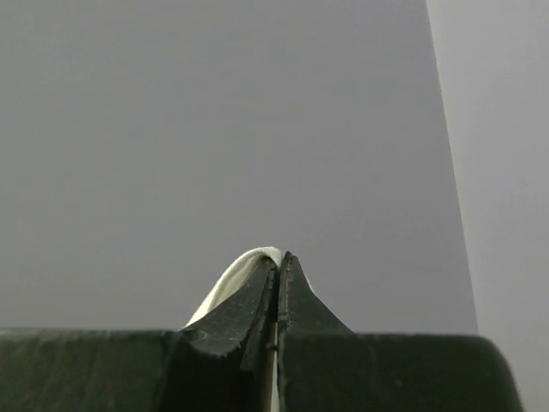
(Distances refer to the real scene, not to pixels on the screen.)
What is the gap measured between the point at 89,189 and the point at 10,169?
11.3 centimetres

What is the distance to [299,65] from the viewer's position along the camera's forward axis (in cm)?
56.4

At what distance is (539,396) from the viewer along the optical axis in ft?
1.848

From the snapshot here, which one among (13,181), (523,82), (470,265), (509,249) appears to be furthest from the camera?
(470,265)

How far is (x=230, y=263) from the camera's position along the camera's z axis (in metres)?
0.664

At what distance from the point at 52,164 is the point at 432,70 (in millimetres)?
584

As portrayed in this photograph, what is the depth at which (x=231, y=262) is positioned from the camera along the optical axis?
663 mm

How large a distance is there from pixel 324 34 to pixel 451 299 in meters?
0.524

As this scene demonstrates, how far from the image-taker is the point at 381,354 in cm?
3.2

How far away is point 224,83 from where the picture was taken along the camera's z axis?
56.8 cm

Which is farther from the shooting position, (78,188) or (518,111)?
(78,188)

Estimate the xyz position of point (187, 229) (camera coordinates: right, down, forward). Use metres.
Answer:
(-0.141, 0.039, 0.639)

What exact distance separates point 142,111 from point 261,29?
0.206m

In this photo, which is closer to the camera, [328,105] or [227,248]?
[328,105]

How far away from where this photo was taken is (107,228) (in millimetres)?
631

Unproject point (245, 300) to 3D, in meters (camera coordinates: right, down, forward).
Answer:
(-0.007, 0.024, 0.097)

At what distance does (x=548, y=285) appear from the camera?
46.5 cm

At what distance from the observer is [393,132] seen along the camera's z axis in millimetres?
601

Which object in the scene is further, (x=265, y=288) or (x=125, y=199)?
(x=125, y=199)

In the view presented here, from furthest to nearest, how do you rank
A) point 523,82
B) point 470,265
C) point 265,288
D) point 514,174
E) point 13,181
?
point 470,265 → point 13,181 → point 514,174 → point 523,82 → point 265,288

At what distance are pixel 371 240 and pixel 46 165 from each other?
525 millimetres

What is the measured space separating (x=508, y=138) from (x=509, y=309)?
0.944ft

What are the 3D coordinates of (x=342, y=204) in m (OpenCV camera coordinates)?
(0.112, -0.003, 0.637)
